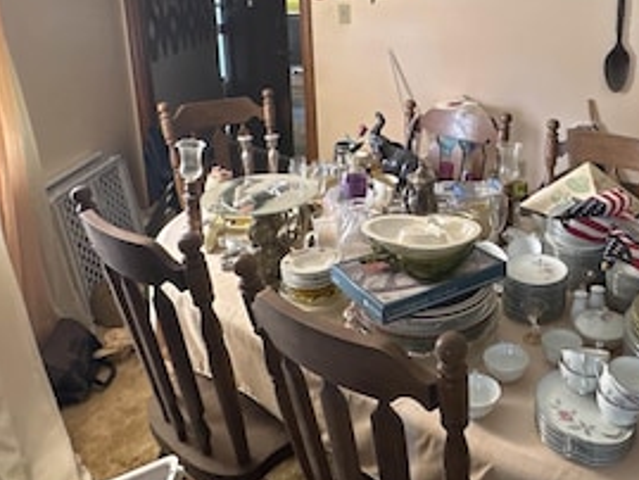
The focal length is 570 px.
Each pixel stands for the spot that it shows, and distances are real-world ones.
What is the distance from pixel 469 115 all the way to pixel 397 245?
5.46 feet

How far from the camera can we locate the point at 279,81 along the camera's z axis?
4419 mm

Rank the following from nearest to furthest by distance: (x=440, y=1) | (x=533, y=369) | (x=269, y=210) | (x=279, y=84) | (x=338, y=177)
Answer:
(x=533, y=369) < (x=269, y=210) < (x=338, y=177) < (x=440, y=1) < (x=279, y=84)

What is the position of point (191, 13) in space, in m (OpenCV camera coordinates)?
(-0.88, -1.66, 4.16)

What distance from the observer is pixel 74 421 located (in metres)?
2.33

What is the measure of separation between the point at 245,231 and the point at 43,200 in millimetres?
1164

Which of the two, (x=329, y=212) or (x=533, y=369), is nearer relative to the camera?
(x=533, y=369)

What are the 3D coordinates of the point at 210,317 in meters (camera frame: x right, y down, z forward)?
(-0.19, 0.13, 1.21)

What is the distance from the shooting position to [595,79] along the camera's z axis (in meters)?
2.97

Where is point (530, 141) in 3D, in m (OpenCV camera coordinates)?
(1.28, -0.59, 3.20)

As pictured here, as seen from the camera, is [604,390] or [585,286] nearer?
[604,390]

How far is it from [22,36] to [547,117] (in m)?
2.59

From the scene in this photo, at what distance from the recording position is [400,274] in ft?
3.76

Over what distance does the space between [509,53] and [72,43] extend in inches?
86.3

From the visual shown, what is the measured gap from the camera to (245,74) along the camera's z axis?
4606 millimetres

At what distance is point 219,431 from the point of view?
1534 millimetres

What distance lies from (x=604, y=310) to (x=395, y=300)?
45 centimetres

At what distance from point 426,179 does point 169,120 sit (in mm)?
1220

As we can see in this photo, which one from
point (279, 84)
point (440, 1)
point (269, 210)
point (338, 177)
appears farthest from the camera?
point (279, 84)

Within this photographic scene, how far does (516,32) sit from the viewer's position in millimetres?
2927

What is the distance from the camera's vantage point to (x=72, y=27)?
2772 millimetres

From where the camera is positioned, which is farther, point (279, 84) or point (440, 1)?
point (279, 84)

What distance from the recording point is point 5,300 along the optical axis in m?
2.05
